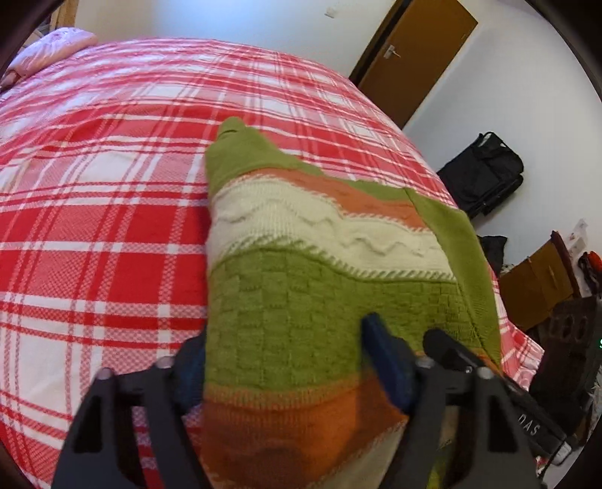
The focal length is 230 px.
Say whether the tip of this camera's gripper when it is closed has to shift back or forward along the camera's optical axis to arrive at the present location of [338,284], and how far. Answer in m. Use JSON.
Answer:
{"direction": "back", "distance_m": 0.036}

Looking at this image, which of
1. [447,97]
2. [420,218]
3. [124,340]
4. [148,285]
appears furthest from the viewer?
[447,97]

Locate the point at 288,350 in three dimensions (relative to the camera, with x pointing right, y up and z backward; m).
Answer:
(-0.002, -0.031, -0.071)

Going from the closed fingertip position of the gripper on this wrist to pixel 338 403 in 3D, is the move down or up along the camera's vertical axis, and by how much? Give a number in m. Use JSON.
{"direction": "down", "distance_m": 0.022}

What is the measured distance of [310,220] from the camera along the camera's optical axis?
0.10m

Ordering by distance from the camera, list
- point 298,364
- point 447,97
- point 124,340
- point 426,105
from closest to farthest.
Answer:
point 298,364 → point 124,340 → point 447,97 → point 426,105

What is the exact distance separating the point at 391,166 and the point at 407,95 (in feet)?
7.71

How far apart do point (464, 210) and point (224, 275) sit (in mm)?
1900

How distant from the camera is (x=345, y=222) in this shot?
11.8 centimetres

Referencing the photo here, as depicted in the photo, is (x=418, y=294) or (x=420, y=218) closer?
(x=418, y=294)

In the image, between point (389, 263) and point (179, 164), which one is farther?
point (179, 164)

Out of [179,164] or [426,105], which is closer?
[179,164]

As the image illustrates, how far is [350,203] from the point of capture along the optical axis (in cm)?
13.2

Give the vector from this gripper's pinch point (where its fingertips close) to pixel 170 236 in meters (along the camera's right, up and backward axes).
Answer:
(-0.081, 0.048, -0.004)

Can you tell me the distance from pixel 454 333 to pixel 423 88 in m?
2.72

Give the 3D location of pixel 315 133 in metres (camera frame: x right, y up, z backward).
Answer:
(0.029, 0.169, -0.283)

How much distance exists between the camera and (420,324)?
0.12m

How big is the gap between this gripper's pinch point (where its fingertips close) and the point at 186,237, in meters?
0.09

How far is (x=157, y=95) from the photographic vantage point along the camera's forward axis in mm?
210

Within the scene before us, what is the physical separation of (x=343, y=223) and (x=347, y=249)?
1.6 cm

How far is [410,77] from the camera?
5.071 feet

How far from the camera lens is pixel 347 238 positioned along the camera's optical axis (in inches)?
4.39

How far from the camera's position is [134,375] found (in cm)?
6.4

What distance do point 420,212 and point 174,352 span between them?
0.21 m

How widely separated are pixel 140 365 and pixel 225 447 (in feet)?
0.21

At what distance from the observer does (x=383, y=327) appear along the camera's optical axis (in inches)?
3.63

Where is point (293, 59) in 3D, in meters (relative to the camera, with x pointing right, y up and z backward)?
(-0.003, 0.738, -0.632)
